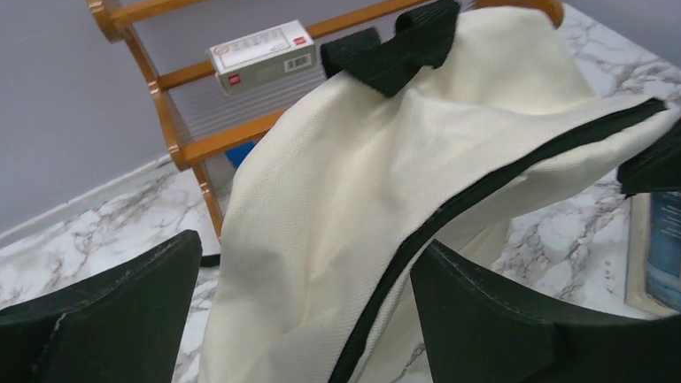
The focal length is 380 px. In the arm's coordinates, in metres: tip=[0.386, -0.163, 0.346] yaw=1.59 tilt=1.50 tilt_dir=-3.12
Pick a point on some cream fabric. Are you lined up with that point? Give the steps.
Cream fabric: at (363, 158)
Where the gripper would land, going straight down: (308, 261)
Offset right in the image ≈ 0.027 m
Offset up in the image ≈ 0.043 m
Image right, in the arm's axes = (cos(yaw), sin(yaw)) = (cos(1.59), sin(1.59)) = (-0.019, 1.000)
Image up, in the arm's axes = (-sin(yaw), cos(yaw)) = (-1.000, -0.019)
Move = offset right · image right + offset up · image up = 0.027 · (-0.019, 1.000) + 0.043 · (-1.000, -0.019) = (-0.044, 0.026) m
Target = tip + move = (0.386, -0.163) + (-0.044, 0.026) = (0.342, -0.137) m
Distance to move = √((-0.044)² + 0.026²) = 0.051 m
Lined up (within 0.02 m)? 0.051 ≥ 0.02, so no
